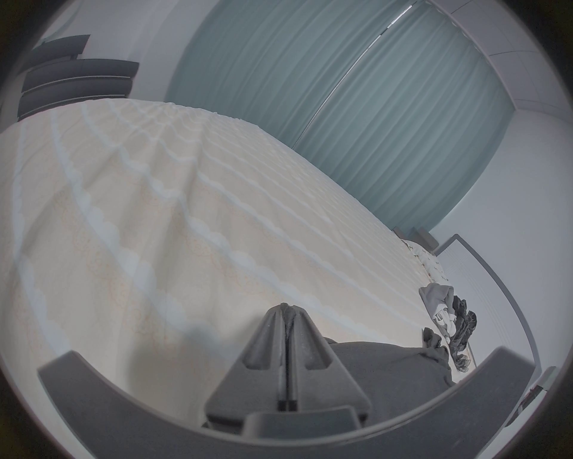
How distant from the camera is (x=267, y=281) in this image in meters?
0.148

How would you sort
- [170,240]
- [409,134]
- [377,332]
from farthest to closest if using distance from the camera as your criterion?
[409,134] > [377,332] > [170,240]

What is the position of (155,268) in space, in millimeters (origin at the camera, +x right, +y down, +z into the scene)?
(-93, 28, 89)

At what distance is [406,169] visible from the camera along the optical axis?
46.67 inches

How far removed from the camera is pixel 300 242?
23.6 centimetres

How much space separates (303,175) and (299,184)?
16.0cm

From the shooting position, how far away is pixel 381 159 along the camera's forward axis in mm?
1203

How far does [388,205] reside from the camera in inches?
55.56

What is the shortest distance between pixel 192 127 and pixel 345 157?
4.216 ft

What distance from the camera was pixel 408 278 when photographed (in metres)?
0.483

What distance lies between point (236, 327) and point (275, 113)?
1548 mm

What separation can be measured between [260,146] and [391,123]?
1.269 m

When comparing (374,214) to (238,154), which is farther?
(374,214)

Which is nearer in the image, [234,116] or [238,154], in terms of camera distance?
[238,154]

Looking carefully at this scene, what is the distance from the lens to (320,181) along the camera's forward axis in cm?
72.7

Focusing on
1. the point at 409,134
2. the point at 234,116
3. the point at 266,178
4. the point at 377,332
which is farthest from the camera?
the point at 234,116

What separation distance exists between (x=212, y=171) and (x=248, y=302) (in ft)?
0.692

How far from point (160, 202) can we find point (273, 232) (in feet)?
0.469

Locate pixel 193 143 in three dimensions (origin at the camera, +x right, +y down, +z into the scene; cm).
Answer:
(-18.3, -17.2, 25.6)

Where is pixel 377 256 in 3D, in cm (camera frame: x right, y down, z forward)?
(27.4, 8.1, 41.6)

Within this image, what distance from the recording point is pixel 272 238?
0.666 ft

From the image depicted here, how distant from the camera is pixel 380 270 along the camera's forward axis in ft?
1.169
